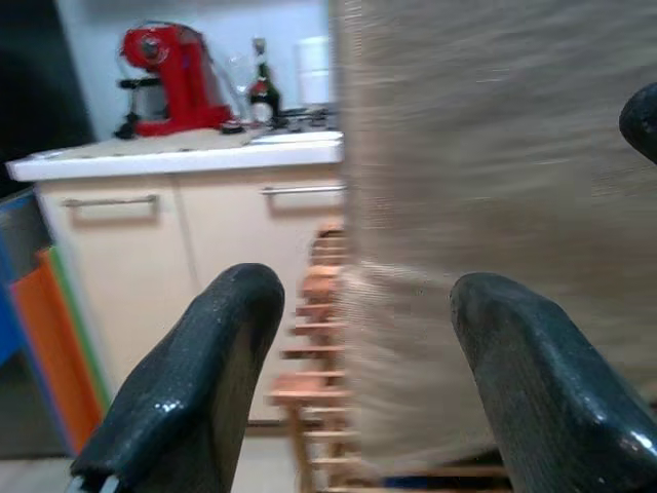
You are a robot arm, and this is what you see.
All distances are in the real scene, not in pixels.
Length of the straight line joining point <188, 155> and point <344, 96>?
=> 62.1 centimeters.
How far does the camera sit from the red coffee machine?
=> 98.3 centimeters.
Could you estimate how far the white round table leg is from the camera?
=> I can't see the white round table leg here.
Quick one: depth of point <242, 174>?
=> 80.7 centimeters.
